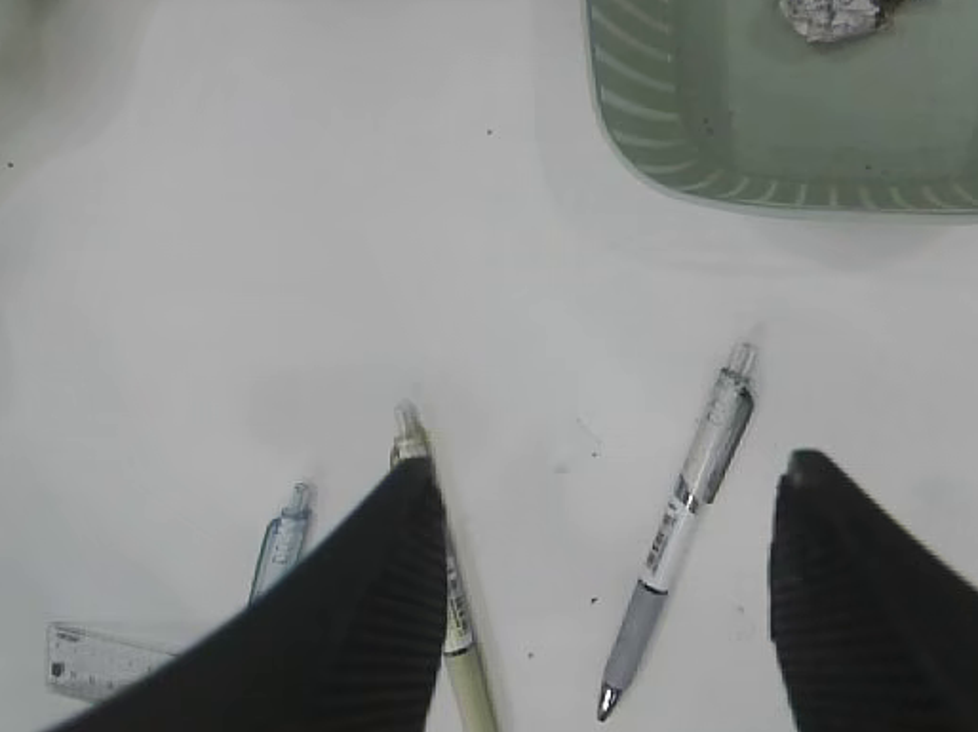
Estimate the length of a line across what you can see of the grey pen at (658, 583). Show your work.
Real size ≈ 15.1 cm
Endpoints: (605, 719), (753, 348)
Size in the image = √((753 - 605)² + (719 - 348)²) = 399 px
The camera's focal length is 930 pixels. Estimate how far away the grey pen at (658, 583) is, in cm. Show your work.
Distance from the camera = focal length · real size / size in the image = 930 · 15.1 / 399 = 35.2 cm
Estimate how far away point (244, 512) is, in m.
0.386
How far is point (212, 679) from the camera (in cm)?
7.1
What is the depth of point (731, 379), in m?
0.335
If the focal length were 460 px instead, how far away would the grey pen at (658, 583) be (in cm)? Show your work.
Distance from the camera = focal length · real size / size in the image = 460 · 15.1 / 399 = 17.4 cm
